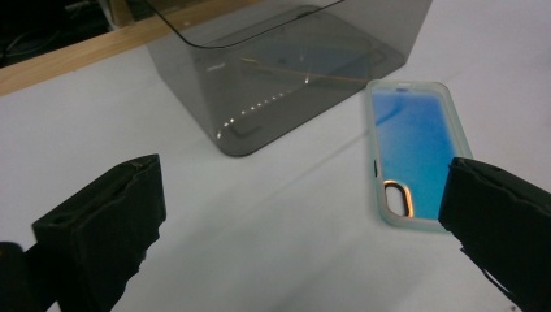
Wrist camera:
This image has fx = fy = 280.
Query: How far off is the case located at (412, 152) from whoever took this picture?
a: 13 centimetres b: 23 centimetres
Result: b
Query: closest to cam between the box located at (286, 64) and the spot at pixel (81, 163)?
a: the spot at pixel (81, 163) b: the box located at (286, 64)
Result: b
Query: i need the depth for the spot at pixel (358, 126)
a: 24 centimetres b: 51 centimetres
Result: a
